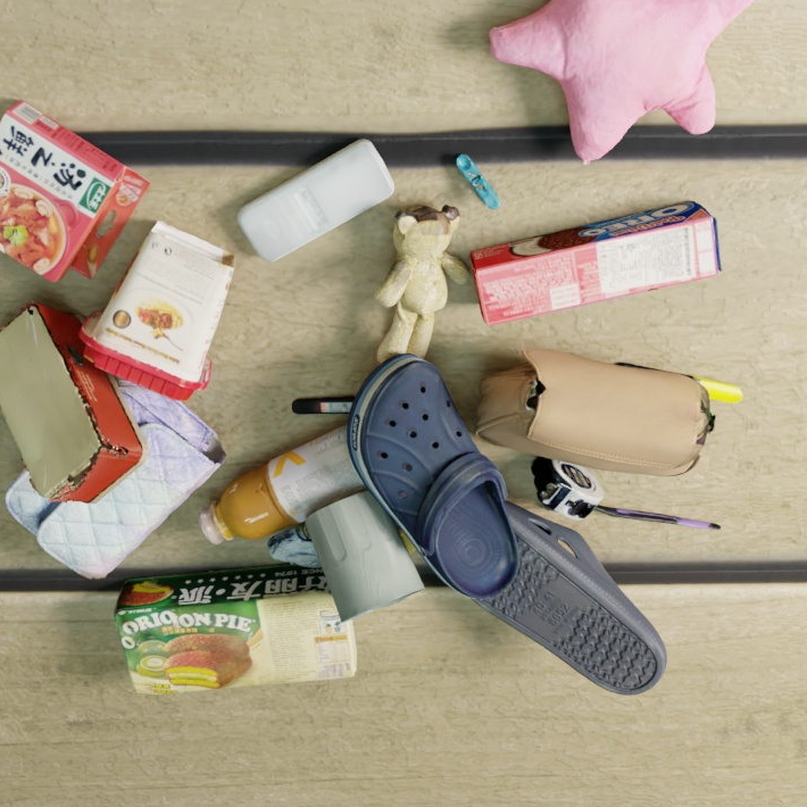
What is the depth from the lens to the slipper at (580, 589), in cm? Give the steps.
Edges: (507, 504), (650, 688)
Actual size across the line of sight ~ 23.6 cm
Size in the image = sqrt((650 - 507)**2 + (688 - 504)**2) = 233 px
Focal length ~ 1040 px
Depth = focal length * actual size / size in the image = 1040 * 23.6 / 233 = 105.3 cm
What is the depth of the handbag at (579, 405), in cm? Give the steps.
Edges: (481, 390), (711, 431)
Actual size across the line of sight ~ 21.0 cm
Size in the image = sqrt((711 - 481)**2 + (431 - 390)**2) = 234 px
Depth = focal length * actual size / size in the image = 1040 * 21.0 / 234 = 93.3 cm
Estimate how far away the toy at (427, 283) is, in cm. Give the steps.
Edges: (418, 206), (421, 358)
Actual size across the line of sight ~ 13.5 cm
Size in the image = sqrt((421 - 418)**2 + (358 - 206)**2) = 152 px
Depth = focal length * actual size / size in the image = 1040 * 13.5 / 152 = 92.4 cm
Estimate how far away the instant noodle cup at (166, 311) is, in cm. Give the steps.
Edges: (197, 237), (135, 384)
Actual size across the line of sight ~ 13.9 cm
Size in the image = sqrt((197 - 135)**2 + (384 - 237)**2) = 160 px
Depth = focal length * actual size / size in the image = 1040 * 13.9 / 160 = 90.3 cm
